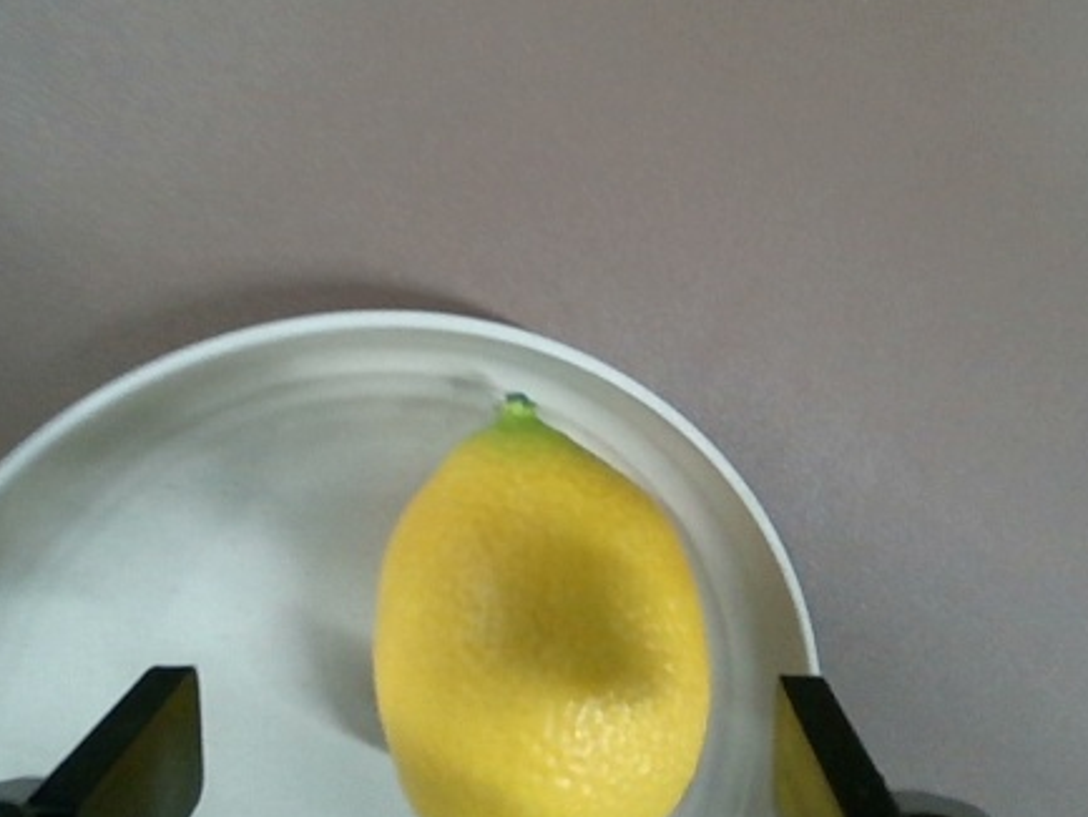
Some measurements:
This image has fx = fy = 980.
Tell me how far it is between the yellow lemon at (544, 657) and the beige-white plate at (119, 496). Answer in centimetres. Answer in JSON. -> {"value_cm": 9.3}
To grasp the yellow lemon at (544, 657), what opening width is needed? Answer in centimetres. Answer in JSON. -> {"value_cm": 7.0}
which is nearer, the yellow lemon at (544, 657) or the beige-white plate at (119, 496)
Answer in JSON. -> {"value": "yellow lemon"}
